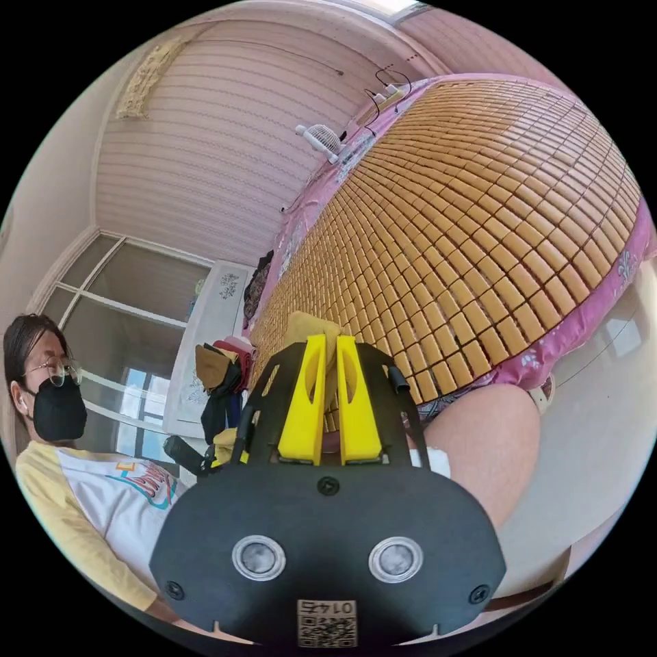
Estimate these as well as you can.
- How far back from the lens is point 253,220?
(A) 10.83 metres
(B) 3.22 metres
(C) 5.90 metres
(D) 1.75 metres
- D
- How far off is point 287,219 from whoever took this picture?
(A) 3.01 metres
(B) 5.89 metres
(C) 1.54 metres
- C
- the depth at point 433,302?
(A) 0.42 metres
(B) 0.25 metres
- B
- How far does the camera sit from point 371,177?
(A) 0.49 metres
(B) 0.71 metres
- A
